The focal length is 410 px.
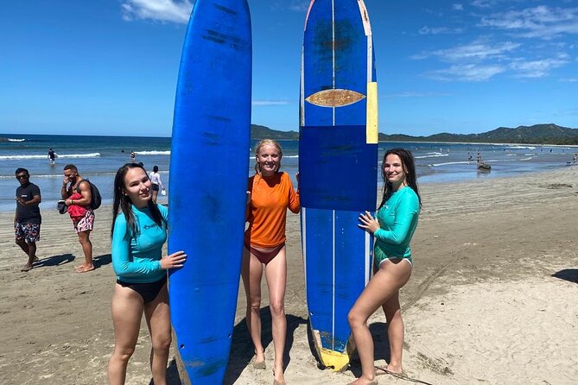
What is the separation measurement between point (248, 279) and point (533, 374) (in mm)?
2310

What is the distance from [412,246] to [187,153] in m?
5.25

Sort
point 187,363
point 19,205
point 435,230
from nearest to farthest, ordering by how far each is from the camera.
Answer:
1. point 187,363
2. point 19,205
3. point 435,230

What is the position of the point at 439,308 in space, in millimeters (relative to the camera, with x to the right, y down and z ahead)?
(1620, 1252, 4395)

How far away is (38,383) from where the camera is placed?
9.96 ft

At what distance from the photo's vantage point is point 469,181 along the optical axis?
1883 cm

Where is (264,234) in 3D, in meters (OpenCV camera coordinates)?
(-0.18, 0.30, 2.96)

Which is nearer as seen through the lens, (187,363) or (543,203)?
(187,363)

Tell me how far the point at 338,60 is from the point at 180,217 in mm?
1797

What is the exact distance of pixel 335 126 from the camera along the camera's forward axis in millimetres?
3355

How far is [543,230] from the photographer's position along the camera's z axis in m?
8.00

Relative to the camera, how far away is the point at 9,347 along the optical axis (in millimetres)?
3592

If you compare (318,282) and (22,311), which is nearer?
(318,282)

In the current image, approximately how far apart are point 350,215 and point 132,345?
6.00 feet

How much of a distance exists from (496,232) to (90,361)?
738cm

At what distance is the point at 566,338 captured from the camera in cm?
367

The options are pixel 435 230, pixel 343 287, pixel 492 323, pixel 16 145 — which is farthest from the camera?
pixel 16 145

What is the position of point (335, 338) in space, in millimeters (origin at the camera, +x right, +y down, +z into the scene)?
(379, 1191, 3316)

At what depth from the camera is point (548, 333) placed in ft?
12.4

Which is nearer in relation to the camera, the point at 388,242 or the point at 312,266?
the point at 388,242

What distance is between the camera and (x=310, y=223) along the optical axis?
3449 millimetres

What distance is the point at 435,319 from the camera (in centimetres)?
412

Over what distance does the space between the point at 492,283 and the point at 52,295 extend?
17.7ft
